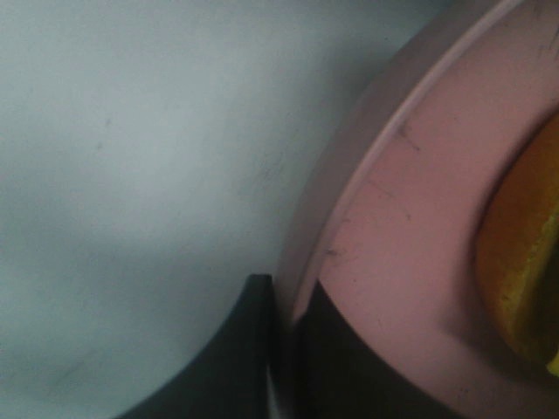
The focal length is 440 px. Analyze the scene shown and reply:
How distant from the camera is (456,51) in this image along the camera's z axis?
0.256 ft

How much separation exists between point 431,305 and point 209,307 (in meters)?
0.11

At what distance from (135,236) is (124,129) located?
4.5 cm

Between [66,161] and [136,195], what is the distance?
0.03 m

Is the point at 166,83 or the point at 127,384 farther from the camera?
the point at 127,384

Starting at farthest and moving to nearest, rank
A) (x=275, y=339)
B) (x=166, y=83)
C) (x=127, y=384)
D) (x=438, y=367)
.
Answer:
1. (x=127, y=384)
2. (x=166, y=83)
3. (x=438, y=367)
4. (x=275, y=339)

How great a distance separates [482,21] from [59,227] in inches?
6.06

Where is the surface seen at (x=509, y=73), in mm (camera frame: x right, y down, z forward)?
(60, -31, 115)

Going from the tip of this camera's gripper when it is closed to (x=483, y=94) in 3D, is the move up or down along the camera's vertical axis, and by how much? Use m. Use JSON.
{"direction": "up", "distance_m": 0.057}

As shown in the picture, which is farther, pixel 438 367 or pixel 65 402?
pixel 65 402

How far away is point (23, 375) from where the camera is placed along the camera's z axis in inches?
6.90

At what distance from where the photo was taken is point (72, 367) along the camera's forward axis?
0.607 ft

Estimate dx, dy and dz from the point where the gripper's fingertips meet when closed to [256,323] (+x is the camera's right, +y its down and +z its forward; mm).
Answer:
(-5, -5, -31)

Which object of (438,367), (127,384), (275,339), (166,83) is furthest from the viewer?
(127,384)

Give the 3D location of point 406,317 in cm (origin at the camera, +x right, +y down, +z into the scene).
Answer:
(3.9, 3.8, 13.4)

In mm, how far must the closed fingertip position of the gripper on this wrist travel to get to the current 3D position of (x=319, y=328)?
35

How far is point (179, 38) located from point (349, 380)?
14.3 centimetres

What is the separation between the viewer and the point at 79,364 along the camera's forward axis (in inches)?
7.33

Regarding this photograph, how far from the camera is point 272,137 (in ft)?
0.67

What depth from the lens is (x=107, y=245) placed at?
177 millimetres

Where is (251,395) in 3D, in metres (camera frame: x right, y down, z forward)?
(-0.004, 0.030, 0.065)

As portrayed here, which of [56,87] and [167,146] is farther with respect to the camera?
[167,146]

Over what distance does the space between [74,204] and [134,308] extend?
55 millimetres

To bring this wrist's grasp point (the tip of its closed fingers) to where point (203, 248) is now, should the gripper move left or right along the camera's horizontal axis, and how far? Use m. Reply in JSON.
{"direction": "left", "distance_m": 0.035}

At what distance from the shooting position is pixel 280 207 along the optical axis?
0.22 m

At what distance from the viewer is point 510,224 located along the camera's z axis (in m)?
0.13

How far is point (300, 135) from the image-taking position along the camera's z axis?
8.37 inches
